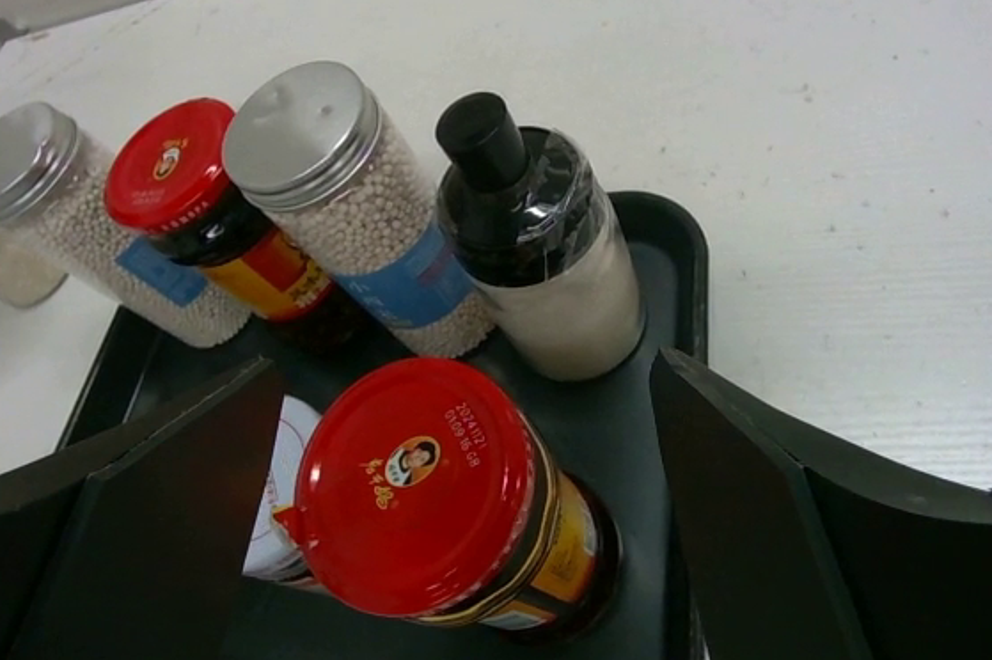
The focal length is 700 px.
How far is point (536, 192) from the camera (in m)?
0.237
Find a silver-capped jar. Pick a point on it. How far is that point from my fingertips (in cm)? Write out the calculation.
Where the fingertips would meet: at (464, 370), depth ≈ 14.9 cm
Silver-capped jar: at (316, 153), depth ≈ 23.1 cm
Ahead = object depth − fingertip depth = 23.1 − 14.9 = 8.2 cm
Right of the fingertips ≈ -5.2 cm
Down from the fingertips ≈ -6.1 cm
Distance = √(ahead² + right² + down²) = √(8.2² + (-5.2)² + (-6.1)²) = 11.5 cm
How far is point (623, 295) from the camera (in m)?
0.286
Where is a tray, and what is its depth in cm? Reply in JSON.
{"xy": [293, 641], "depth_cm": 30.5}
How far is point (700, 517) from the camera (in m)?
0.115
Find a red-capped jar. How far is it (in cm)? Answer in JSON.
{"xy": [171, 192], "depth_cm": 27.2}
